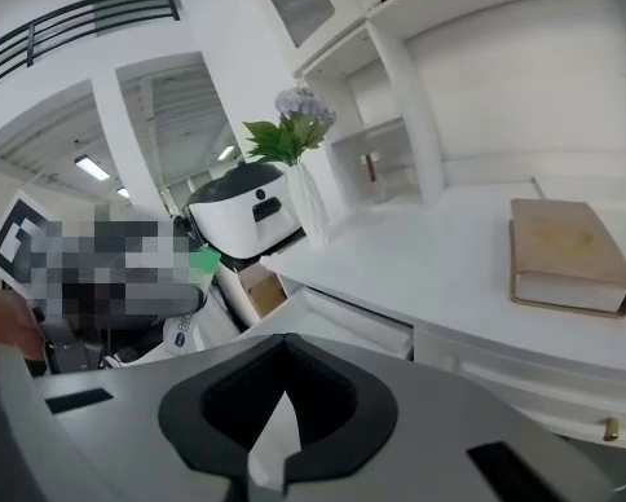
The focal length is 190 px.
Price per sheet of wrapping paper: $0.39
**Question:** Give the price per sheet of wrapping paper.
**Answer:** The wrapping paper costs $0.39 per sheet.

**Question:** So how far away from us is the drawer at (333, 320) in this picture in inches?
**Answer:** 20.8 inches

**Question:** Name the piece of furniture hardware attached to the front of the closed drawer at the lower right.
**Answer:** A gold-coloured knob

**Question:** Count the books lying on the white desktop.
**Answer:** One

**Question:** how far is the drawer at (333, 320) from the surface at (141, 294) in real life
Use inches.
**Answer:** 18.7 inches

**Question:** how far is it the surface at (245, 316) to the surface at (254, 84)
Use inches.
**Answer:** 54.5 inches

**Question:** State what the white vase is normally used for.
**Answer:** Holding flowers

